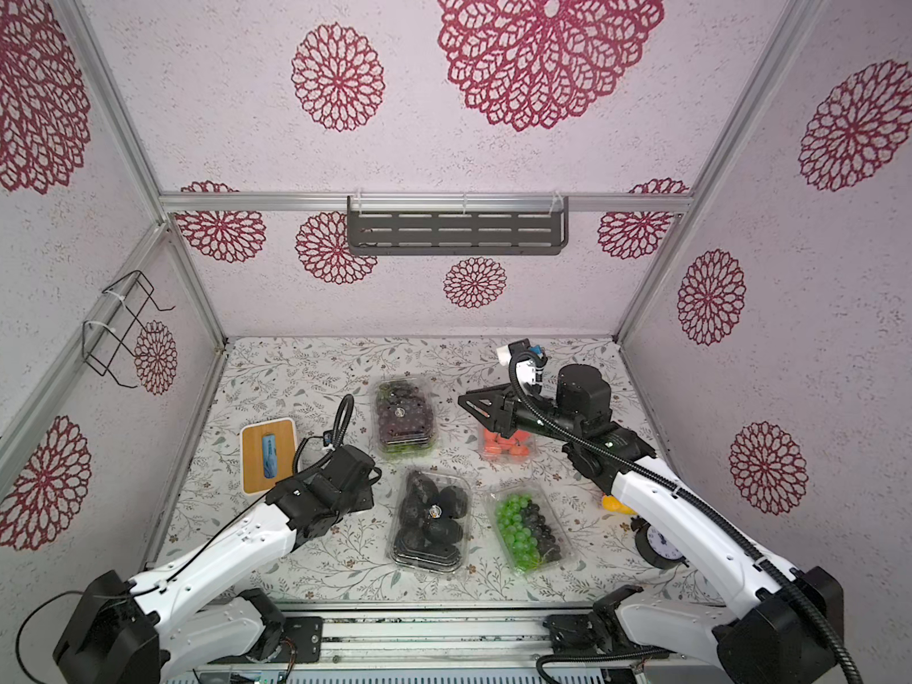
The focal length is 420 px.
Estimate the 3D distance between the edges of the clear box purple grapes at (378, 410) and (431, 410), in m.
0.128
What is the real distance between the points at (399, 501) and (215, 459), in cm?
45.6
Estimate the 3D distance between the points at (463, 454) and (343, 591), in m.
0.390
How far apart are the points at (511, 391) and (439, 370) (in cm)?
51.7
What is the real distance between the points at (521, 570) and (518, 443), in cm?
28.9
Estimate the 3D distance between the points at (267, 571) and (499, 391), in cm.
57.7
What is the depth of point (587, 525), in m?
0.891
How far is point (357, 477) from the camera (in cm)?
63.8
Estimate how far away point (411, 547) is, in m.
0.786
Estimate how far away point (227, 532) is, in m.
0.511
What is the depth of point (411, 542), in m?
0.786
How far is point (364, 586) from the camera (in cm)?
81.6
